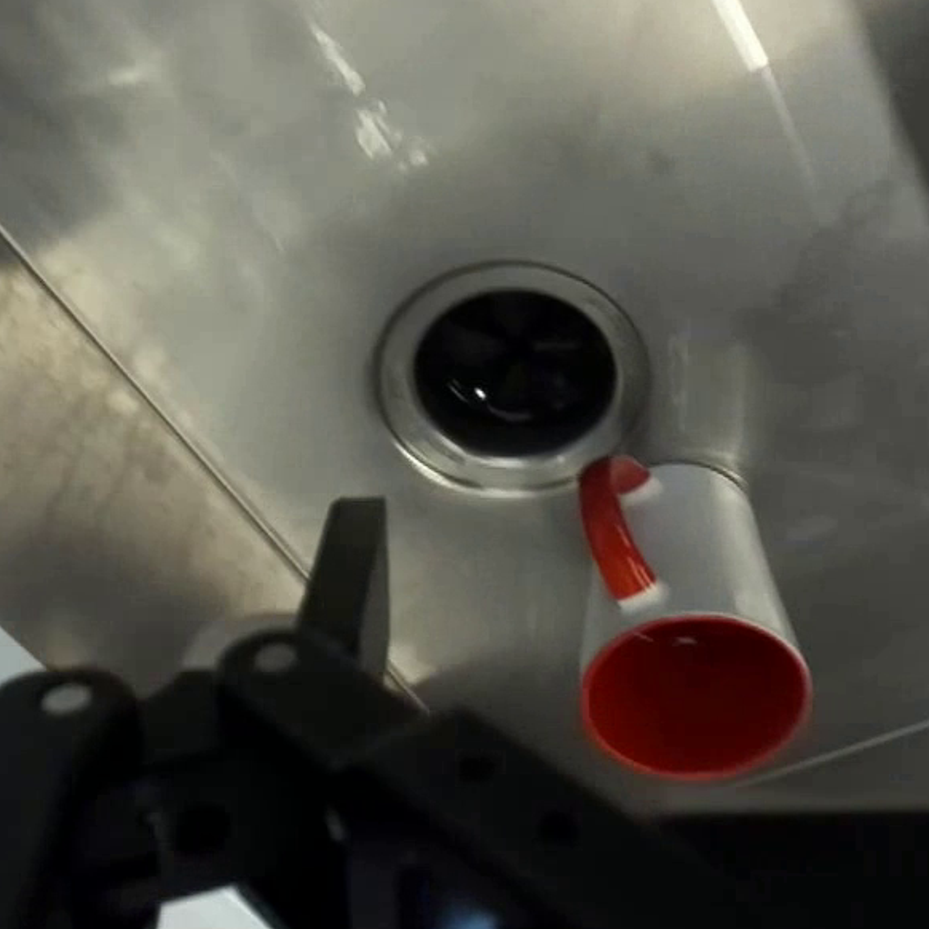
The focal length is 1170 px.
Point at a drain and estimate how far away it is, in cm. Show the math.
Location: (513, 351)
Opposite edges: (379, 383), (644, 369)
Size in pixels = √((644 − 379)² + (383 − 369)²) = 265 px
Physical size ≈ 11.3 cm
Depth = focal length × physical size ÷ size in pixels = 1170 × 11.3 ÷ 265 = 49.9 cm
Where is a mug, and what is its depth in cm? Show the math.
Location: (696, 687)
Opposite edges: (693, 465), (697, 780)
Size in pixels = √((697 − 693)² + (780 − 465)²) = 315 px
Physical size ≈ 13.0 cm
Depth = focal length × physical size ÷ size in pixels = 1170 × 13.0 ÷ 315 = 48.3 cm
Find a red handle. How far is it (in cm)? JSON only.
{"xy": [612, 476], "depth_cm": 47.2}
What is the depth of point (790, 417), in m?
0.500
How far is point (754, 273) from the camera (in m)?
0.463
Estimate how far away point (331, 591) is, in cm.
13.0
